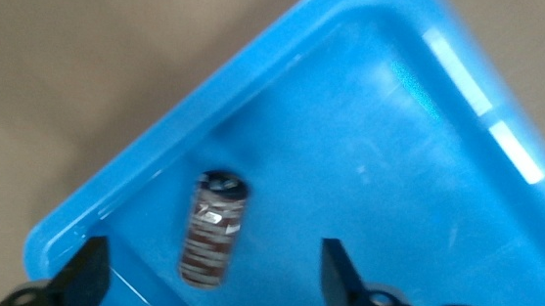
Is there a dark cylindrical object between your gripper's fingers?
Yes, a dark cylindrical object is between my gripper's fingers.
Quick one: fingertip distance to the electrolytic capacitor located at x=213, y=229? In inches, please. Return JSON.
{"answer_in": 1.6}
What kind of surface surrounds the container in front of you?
A plain brownish surface
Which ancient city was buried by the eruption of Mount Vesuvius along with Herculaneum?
Pompeii
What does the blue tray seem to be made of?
The blue tray seems to be made of plastic.
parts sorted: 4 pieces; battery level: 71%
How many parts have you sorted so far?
I have sorted 4 pieces so far.
